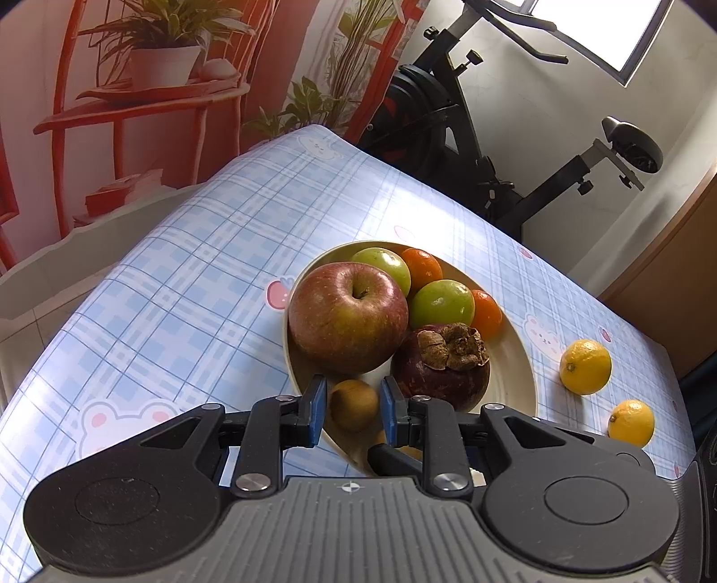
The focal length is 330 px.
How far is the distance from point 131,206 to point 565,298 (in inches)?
32.15

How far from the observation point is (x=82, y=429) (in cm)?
12.4

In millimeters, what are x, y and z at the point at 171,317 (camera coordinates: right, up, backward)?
(-111, -9, -185)

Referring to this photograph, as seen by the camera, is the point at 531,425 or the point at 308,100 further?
the point at 308,100

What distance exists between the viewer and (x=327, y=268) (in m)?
0.174

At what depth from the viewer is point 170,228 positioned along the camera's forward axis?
0.225 meters

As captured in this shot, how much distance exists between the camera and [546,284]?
0.398 metres

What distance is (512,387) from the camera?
233 mm

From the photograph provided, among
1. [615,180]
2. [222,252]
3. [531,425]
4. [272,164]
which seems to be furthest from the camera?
[615,180]

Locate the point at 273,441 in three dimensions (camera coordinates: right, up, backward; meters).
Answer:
(-0.020, -0.035, -0.078)

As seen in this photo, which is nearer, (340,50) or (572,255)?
(340,50)

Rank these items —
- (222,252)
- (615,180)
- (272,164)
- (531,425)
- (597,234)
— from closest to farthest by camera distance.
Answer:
1. (531,425)
2. (222,252)
3. (272,164)
4. (615,180)
5. (597,234)

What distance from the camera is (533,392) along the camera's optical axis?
0.220 meters

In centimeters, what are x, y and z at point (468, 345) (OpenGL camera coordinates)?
(6.1, -2.2, -16.7)

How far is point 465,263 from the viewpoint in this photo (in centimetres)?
34.2

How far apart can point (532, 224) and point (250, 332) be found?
1.272 metres

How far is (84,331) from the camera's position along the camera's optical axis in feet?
0.506

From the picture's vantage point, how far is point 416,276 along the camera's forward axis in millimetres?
242

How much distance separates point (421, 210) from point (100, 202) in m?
0.607

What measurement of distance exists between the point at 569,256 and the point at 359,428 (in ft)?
4.288

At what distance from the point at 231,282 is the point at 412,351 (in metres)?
0.128

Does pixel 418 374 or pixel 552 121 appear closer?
pixel 418 374

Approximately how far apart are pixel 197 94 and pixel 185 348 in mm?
580
